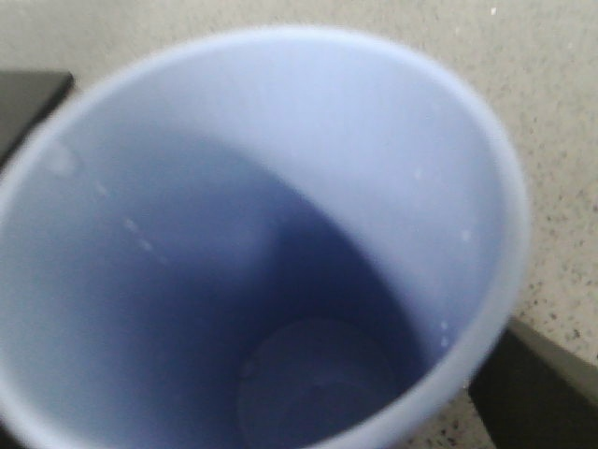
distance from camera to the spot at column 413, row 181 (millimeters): 91
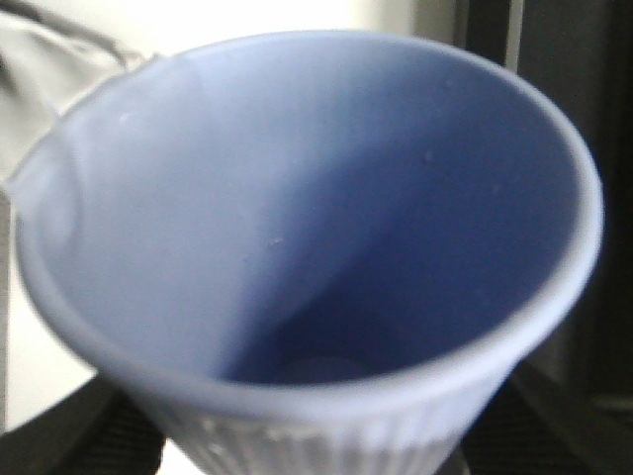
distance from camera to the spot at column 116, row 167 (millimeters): 86
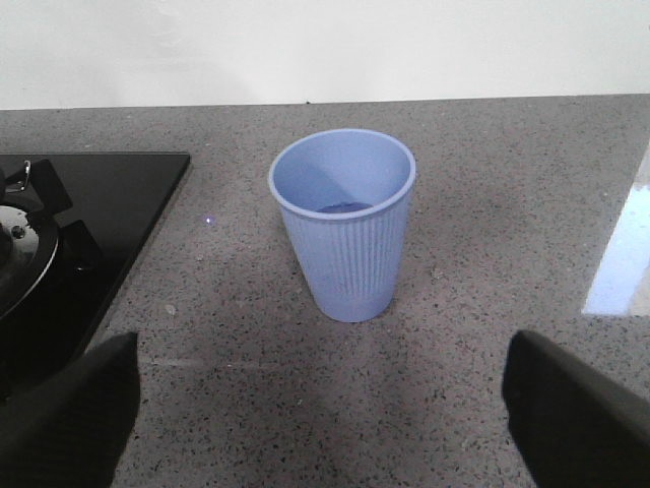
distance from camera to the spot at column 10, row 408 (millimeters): 81
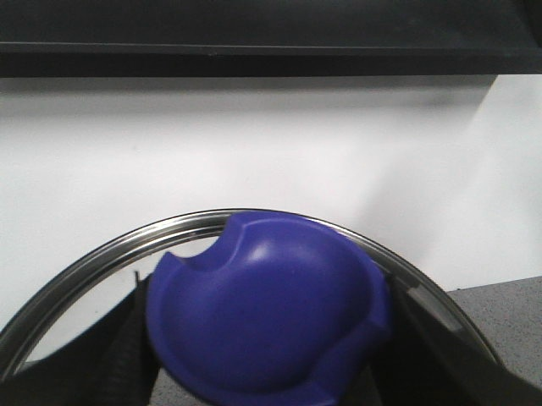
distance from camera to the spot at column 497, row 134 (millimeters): 470
